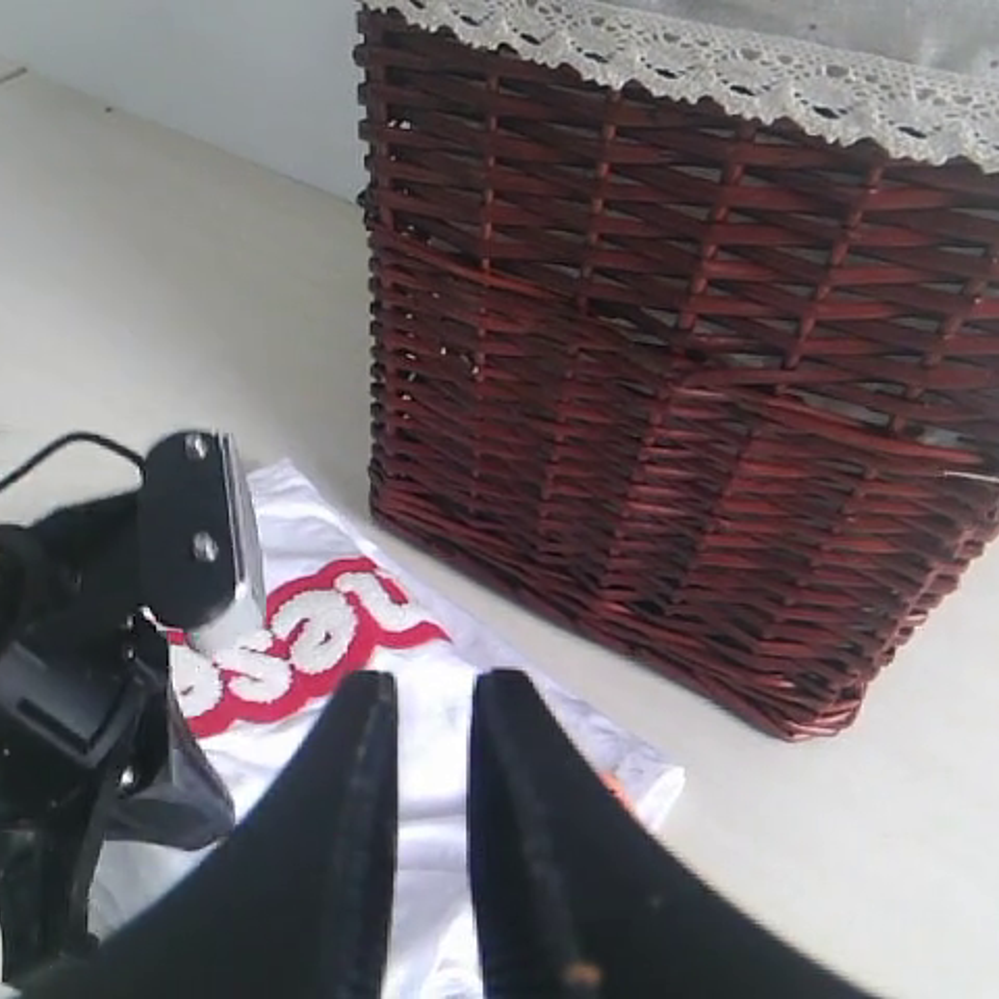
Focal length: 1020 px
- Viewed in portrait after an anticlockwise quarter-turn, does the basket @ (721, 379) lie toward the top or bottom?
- Top.
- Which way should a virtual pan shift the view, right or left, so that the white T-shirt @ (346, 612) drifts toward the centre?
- Left.
